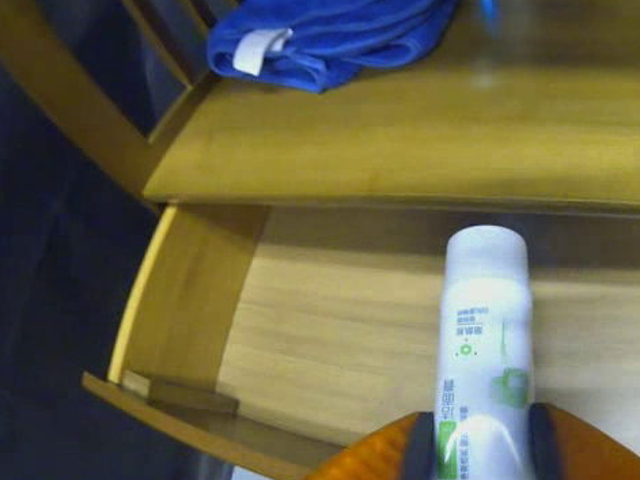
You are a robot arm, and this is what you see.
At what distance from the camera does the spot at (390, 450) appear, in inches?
4.5 inches

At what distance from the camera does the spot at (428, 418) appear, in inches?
5.1 inches

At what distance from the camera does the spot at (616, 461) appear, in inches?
3.1 inches

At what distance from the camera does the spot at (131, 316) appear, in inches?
11.8 inches

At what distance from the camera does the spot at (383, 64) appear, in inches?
10.6 inches

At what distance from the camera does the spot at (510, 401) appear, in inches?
4.6 inches

